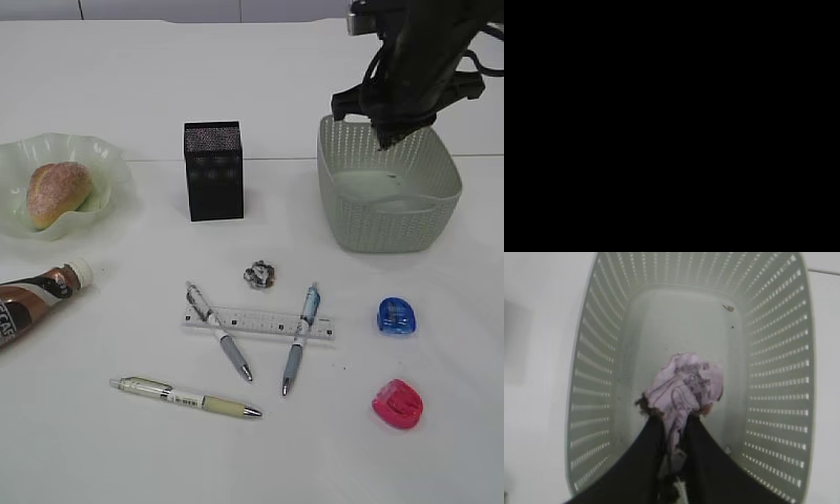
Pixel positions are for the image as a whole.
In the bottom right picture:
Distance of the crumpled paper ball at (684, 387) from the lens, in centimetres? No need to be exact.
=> approx. 11 cm
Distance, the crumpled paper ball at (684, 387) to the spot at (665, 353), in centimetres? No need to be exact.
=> approx. 15 cm
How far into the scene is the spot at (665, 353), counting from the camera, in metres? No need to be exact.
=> approx. 0.26 m
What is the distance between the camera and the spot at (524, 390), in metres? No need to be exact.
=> approx. 0.25 m
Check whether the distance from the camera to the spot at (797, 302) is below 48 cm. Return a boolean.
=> true
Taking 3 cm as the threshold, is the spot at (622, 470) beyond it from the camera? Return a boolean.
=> true
